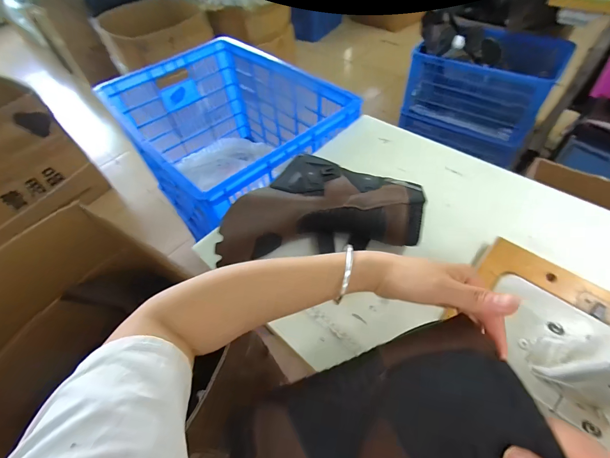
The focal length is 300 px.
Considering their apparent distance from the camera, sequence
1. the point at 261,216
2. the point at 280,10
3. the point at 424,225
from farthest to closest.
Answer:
the point at 280,10 → the point at 424,225 → the point at 261,216

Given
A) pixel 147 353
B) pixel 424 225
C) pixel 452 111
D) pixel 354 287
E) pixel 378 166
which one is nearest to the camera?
pixel 147 353

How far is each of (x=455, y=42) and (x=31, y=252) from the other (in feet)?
5.322

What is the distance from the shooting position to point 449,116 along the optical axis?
1.475m

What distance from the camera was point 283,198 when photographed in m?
0.478

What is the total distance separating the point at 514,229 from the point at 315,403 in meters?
0.459

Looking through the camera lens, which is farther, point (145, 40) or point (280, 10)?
point (280, 10)

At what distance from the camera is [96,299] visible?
3.448ft

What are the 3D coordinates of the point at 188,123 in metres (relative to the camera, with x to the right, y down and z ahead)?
(-0.447, -0.401, 1.138)

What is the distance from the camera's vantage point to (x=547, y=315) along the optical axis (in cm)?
39.4

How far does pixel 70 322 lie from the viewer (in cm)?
100.8

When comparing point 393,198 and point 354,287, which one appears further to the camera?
point 393,198

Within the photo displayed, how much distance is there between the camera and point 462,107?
1.423m

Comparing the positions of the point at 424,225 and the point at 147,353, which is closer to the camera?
the point at 147,353

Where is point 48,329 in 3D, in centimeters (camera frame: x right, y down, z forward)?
(-82.5, 32.4, 95.5)

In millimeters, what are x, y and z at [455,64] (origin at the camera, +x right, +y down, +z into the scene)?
(672, -731, 1325)

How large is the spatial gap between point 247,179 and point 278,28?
1.804 metres

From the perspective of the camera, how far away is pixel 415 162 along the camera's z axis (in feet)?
2.090

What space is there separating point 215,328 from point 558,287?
46.8 centimetres

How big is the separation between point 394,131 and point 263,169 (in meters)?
0.320

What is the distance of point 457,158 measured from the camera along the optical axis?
0.616 m

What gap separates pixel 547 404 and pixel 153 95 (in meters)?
1.201

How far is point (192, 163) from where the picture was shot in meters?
1.238
